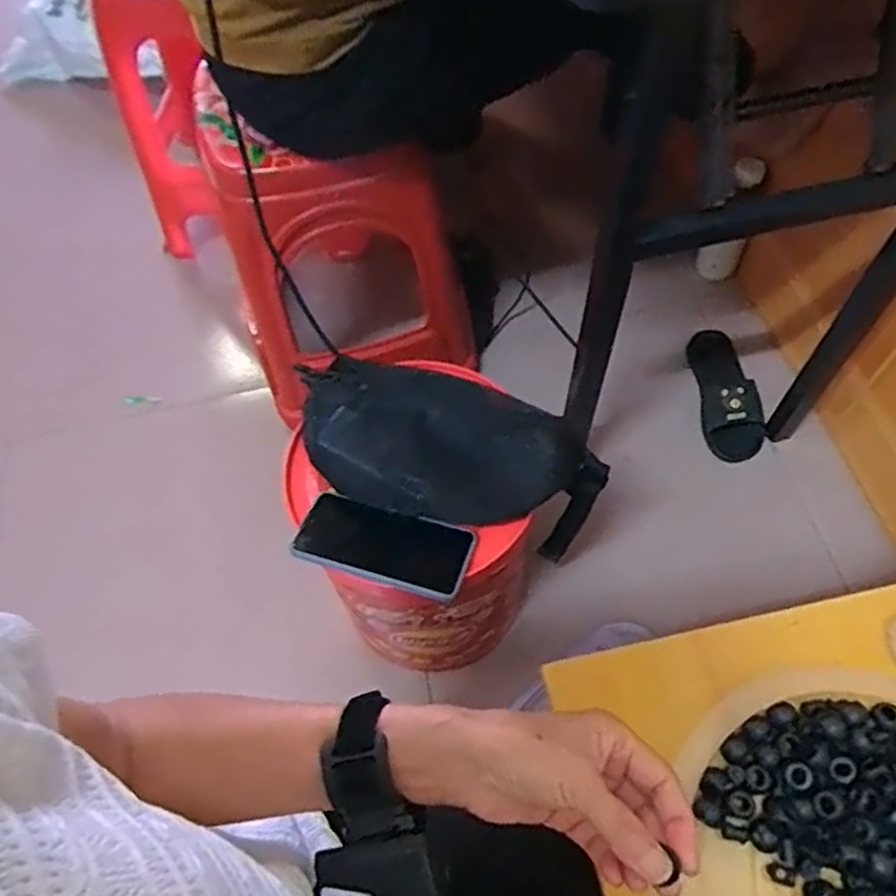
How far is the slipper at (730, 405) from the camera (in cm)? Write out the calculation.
Edges: (712, 330), (741, 462)
Physical size across the line of sight ≈ 21.7 cm
Size in the image = √((741 - 712)² + (462 - 330)²) = 135 px
Focal length ≈ 710 px
Depth = focal length × physical size / size in the image = 710 × 21.7 / 135 = 114.1 cm
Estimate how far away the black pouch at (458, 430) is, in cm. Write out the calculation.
Edges: (302, 410), (578, 469)
Physical size across the line of sight ≈ 28.0 cm
Size in the image = √((578 - 302)² + (469 - 410)²) = 282 px
Depth = focal length × physical size / size in the image = 710 × 28.0 / 282 = 70.5 cm
